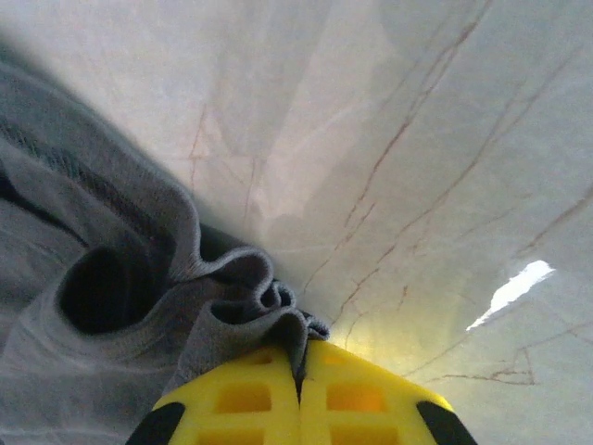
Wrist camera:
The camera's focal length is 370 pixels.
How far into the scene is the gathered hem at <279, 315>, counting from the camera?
approximately 0.080 m
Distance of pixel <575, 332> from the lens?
approximately 0.061 m
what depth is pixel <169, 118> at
approximately 0.072 m
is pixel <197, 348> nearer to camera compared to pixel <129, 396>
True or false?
true
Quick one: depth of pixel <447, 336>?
approximately 0.074 m
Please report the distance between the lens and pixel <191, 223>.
approximately 0.081 m
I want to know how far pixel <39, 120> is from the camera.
approximately 0.084 m
